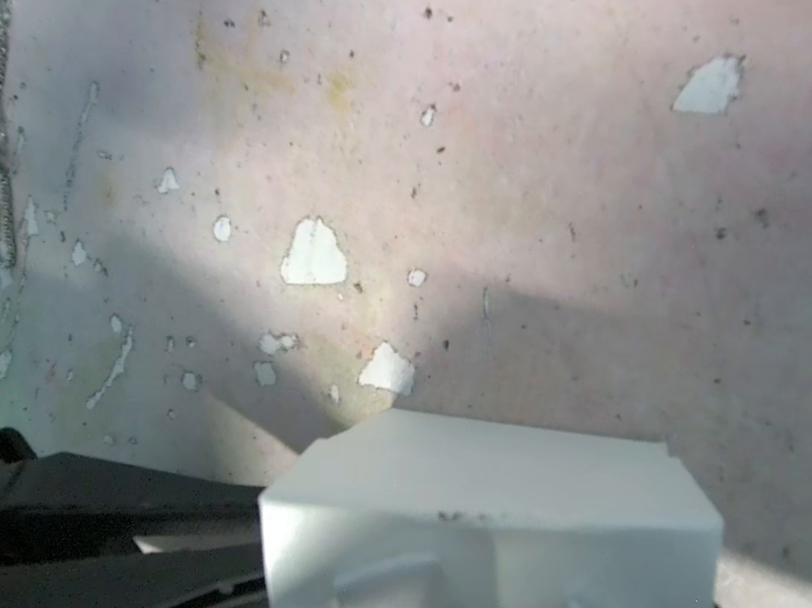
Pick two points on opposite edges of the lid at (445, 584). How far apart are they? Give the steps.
Real size ≈ 6.5 cm
Opposite edges: (266, 584), (714, 584)
Size in the image = 714 − 266 = 448 px
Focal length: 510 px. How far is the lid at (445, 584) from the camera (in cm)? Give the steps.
Distance from the camera = focal length × real size / size in the image = 510 × 6.5 / 448 = 7.4 cm
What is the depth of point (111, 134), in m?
0.16
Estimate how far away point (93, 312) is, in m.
0.17
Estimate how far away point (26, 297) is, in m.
0.19
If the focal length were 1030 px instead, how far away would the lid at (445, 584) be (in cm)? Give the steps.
Distance from the camera = focal length × real size / size in the image = 1030 × 6.5 / 448 = 14.9 cm
